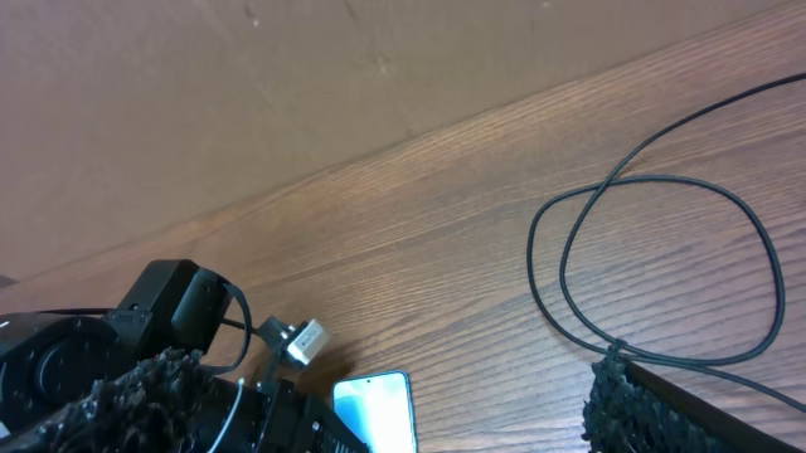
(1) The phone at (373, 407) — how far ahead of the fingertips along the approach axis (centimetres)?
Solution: 21 centimetres.
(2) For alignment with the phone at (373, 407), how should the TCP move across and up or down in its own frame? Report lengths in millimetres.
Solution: 26 millimetres to the left, 248 millimetres down.
